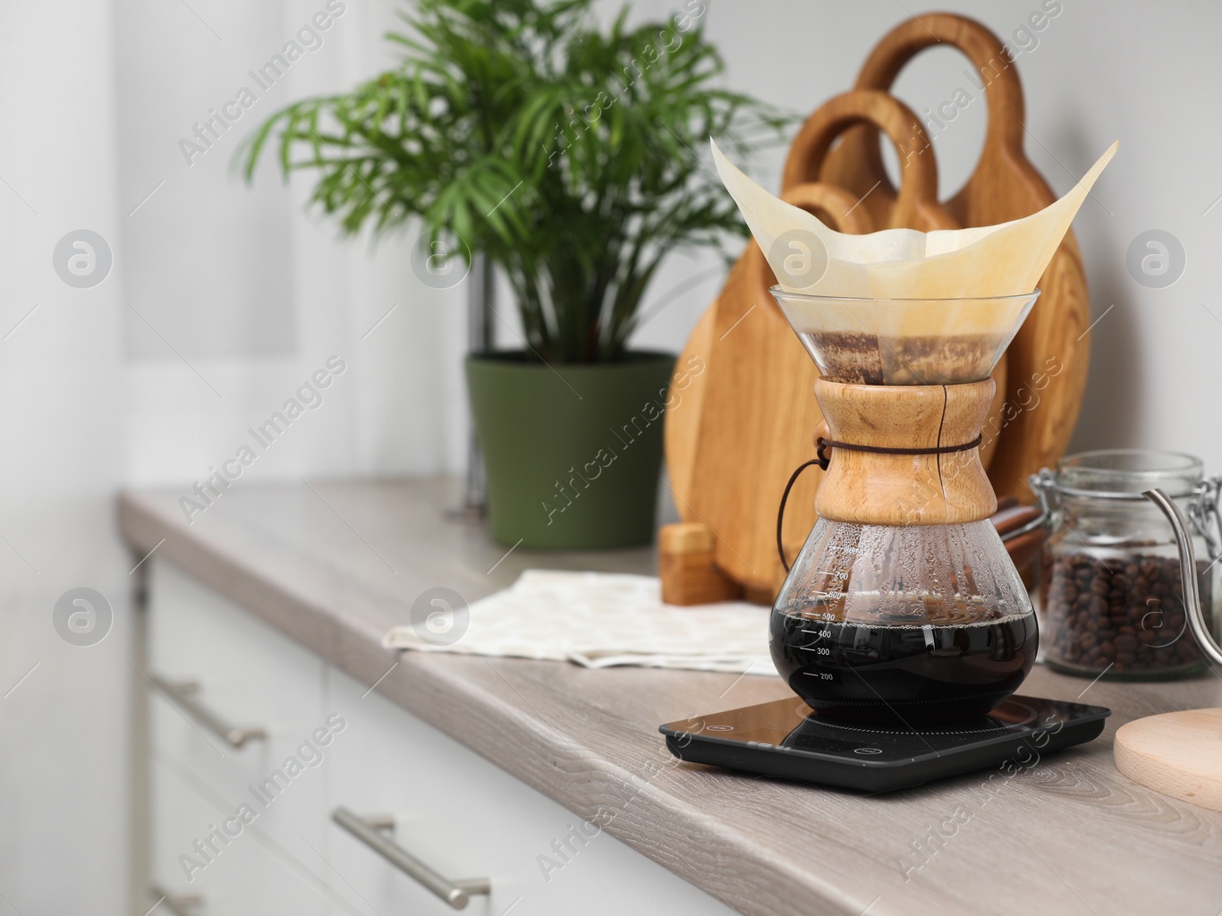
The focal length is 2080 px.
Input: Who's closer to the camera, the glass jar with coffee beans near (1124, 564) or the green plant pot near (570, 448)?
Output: The glass jar with coffee beans is in front.
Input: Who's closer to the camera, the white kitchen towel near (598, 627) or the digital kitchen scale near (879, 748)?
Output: The digital kitchen scale is in front.
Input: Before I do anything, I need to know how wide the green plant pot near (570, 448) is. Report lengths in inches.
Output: Just about 6.4 in.
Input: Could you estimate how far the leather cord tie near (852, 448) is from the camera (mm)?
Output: I'd say 1083 mm.
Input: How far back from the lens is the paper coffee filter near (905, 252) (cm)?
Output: The camera is 110.6 cm from the paper coffee filter near (905, 252).
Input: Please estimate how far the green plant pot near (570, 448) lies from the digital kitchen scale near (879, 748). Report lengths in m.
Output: Somewhere around 0.615 m.
